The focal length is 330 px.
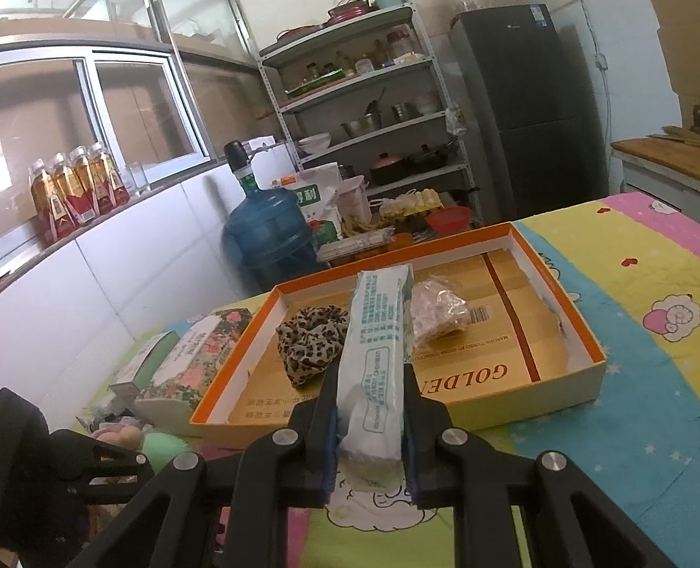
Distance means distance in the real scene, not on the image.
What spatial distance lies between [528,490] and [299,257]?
1084mm

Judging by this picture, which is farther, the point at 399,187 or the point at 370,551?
the point at 399,187

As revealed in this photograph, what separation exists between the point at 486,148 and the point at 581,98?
761mm

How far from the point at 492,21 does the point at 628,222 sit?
167.1 cm

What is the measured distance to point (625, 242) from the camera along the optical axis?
0.856ft

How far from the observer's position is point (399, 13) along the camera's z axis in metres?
1.47

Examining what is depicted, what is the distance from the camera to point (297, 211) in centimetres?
107.7

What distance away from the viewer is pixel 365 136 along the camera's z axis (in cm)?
182.6

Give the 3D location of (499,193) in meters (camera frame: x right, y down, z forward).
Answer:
(1.003, -0.619, 1.988)

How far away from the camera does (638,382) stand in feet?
0.46

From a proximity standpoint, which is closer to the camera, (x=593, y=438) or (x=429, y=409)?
(x=429, y=409)

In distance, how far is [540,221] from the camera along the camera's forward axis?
38.1cm

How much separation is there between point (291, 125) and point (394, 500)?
2155mm

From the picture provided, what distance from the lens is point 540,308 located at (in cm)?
23.5

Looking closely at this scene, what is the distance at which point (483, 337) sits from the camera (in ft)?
0.78

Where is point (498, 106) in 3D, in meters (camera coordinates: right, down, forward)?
(0.799, -0.984, 1.469)

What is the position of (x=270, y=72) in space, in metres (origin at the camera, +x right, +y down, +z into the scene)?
(-0.546, -1.397, 1.798)

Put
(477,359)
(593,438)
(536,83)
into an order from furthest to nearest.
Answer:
(536,83) > (477,359) > (593,438)

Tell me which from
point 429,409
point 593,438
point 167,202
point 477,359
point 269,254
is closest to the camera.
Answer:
point 429,409

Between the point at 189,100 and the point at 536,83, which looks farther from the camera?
the point at 536,83

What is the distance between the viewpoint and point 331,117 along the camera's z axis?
2.07 metres

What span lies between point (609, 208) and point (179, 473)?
1.652ft

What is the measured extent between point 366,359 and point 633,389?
7.25 inches
